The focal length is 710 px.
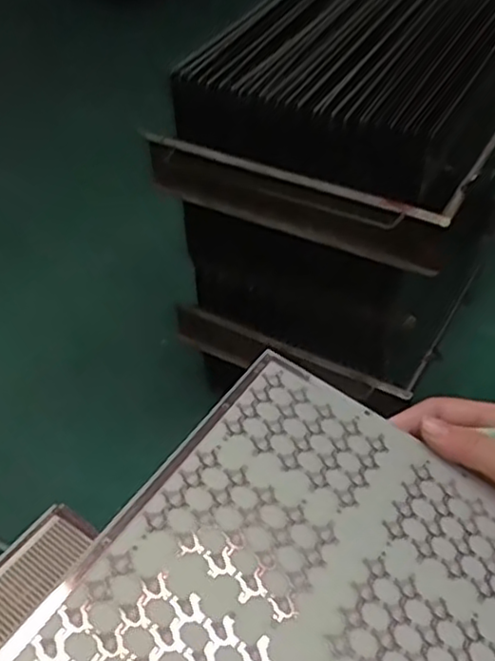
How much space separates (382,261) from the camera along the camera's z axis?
88.0 centimetres

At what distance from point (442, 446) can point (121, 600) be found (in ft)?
0.622

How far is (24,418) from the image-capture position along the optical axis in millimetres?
1472

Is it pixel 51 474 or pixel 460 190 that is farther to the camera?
pixel 51 474

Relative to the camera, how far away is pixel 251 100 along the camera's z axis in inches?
32.86

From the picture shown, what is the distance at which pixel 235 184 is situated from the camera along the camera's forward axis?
91.9 cm

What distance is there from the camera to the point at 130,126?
77.98 inches

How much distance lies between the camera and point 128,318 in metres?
1.509

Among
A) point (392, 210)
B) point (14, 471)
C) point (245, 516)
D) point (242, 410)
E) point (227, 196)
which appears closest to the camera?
point (245, 516)

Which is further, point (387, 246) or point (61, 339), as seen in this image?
point (61, 339)

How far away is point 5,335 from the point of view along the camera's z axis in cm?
147.6

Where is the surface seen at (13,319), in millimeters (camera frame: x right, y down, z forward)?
(-490, -23, 1478)

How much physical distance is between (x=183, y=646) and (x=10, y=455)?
4.232 feet

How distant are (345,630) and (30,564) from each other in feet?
1.238

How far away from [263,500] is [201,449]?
3.9cm

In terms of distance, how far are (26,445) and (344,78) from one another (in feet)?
3.314

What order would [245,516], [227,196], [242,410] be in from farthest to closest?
[227,196], [242,410], [245,516]

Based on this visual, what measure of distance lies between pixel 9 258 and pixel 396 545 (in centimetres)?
143.7

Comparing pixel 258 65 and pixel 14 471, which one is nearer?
pixel 258 65

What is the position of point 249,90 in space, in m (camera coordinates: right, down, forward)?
(0.002, -0.271, 0.834)

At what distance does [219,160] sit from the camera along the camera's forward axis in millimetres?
896

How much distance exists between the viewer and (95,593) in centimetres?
26.5

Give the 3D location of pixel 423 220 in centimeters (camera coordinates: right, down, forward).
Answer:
(19.3, -12.0, 79.2)
